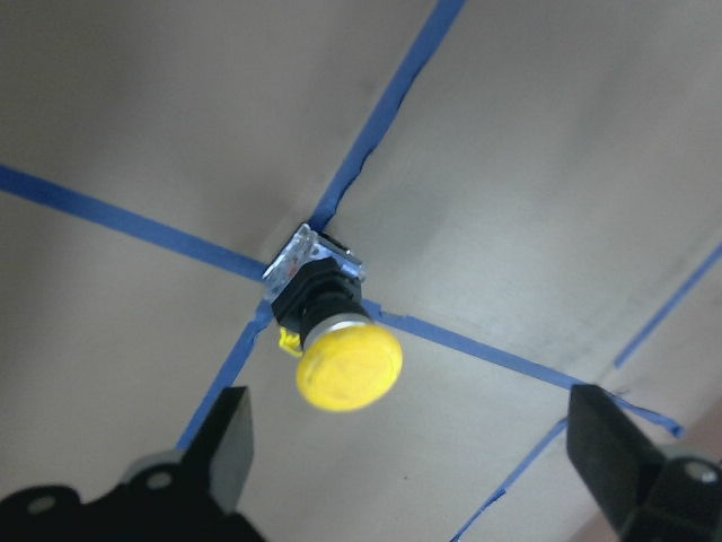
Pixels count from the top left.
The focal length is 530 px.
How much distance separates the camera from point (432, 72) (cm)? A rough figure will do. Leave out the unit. 22
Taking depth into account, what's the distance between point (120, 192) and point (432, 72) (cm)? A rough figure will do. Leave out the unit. 13
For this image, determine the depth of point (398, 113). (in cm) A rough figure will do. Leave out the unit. 22
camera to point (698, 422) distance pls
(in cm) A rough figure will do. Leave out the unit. 44
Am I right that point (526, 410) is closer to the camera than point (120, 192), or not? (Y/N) N.
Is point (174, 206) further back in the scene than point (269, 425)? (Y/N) N.
